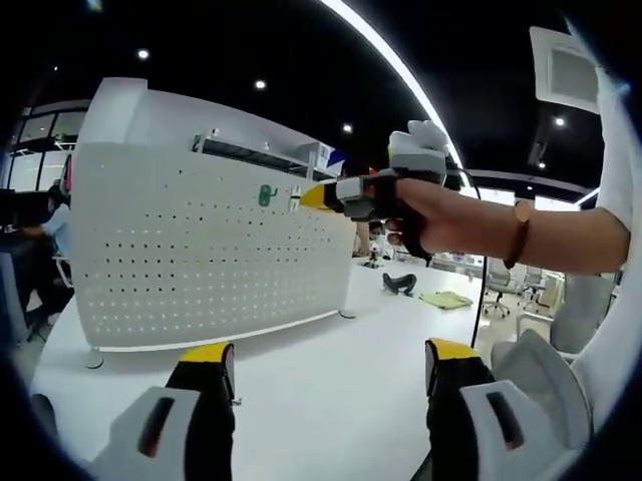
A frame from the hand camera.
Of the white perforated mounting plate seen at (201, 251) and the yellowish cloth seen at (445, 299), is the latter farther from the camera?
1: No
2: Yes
2: Yes
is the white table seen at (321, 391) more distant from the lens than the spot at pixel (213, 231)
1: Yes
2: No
2: No
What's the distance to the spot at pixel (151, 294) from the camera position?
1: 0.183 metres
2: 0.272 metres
2: 0.272 metres
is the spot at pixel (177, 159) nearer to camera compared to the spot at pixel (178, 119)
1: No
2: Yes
2: Yes
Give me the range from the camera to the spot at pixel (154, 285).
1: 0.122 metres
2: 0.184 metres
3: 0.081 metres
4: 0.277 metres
4: 0.277 metres
